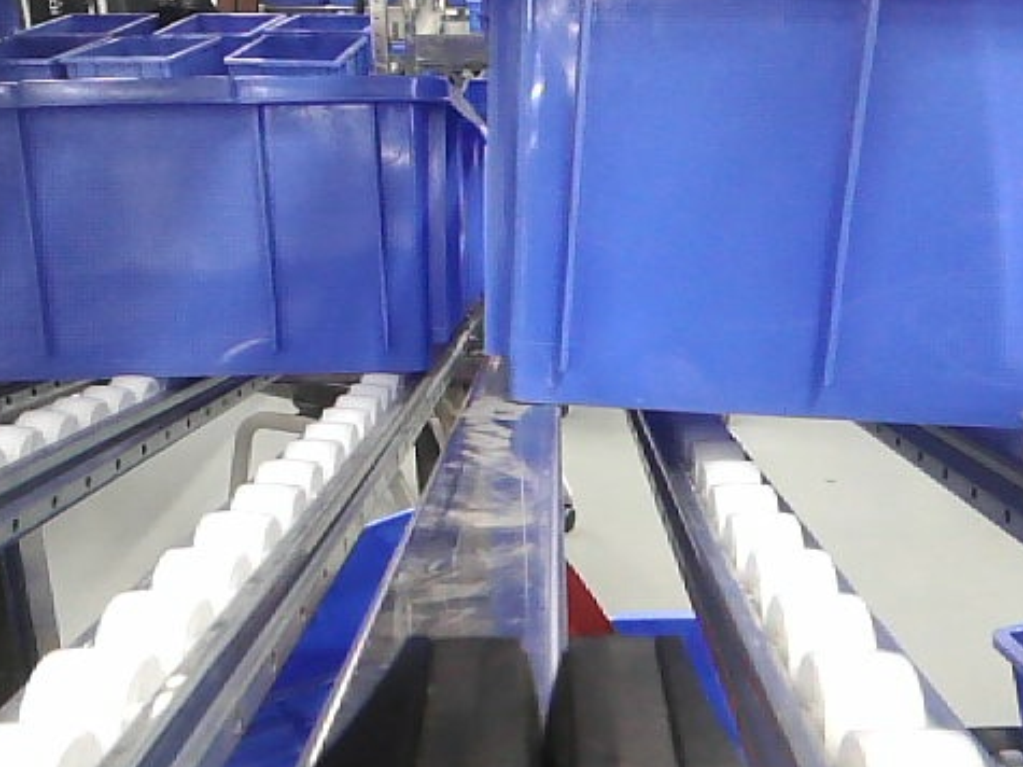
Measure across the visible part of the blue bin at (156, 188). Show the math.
True size: about 16.9 cm
Edge pixels: (154, 81), (160, 374)
Size in pixels = sqrt((160 - 154)^2 + (374 - 81)^2) = 293 px
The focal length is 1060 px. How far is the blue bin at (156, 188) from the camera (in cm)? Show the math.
Depth = focal length * true size / size in pixels = 1060 * 16.9 / 293 = 61.1 cm
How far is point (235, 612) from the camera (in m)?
0.312
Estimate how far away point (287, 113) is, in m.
0.582
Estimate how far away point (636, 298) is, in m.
0.404
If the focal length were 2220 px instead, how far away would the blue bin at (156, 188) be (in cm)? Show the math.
Depth = focal length * true size / size in pixels = 2220 * 16.9 / 293 = 128.0 cm
